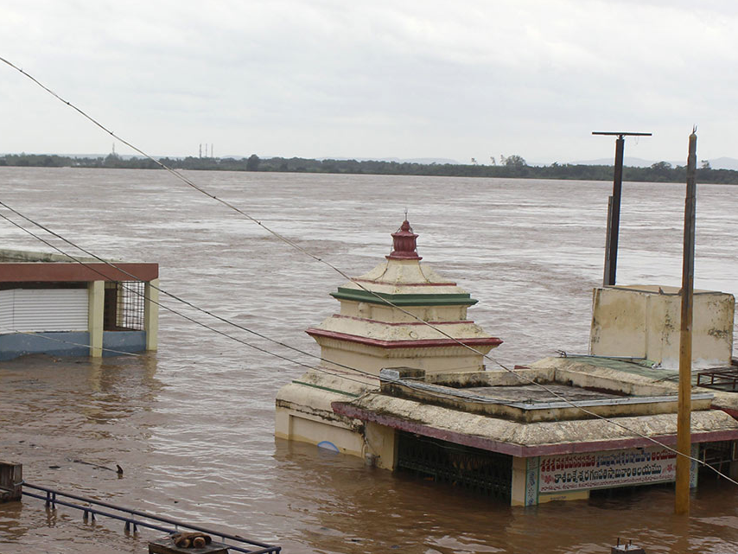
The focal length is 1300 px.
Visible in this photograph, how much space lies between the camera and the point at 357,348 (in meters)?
26.7

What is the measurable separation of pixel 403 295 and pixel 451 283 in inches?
47.7

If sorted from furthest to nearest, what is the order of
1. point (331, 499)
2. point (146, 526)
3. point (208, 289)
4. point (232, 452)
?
point (208, 289), point (232, 452), point (331, 499), point (146, 526)

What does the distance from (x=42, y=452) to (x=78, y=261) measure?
1510 cm

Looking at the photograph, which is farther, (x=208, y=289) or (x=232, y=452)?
(x=208, y=289)

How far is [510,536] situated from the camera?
69.3 ft

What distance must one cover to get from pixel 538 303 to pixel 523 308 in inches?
109

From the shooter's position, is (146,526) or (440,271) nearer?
(146,526)

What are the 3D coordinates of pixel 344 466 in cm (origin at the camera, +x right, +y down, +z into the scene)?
(-50, 382, 2603)

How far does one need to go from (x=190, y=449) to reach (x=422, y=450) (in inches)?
232

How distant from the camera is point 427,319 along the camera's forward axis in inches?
1057

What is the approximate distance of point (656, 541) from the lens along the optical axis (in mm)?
21432

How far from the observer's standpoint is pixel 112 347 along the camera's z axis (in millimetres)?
42483

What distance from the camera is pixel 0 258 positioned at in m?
47.0

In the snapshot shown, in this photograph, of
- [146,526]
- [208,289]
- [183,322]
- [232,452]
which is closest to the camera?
[146,526]

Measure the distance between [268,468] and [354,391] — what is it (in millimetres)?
2364

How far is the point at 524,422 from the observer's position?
72.0 ft

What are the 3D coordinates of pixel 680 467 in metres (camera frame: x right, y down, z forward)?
(5.42, 3.31, 22.63)

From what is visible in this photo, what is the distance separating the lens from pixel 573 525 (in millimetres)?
21903

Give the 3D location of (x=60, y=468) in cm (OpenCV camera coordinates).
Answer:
(-612, 381, 2548)

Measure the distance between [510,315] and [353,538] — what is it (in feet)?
129

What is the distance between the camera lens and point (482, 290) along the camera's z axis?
70331 millimetres

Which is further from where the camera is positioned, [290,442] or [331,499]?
[290,442]
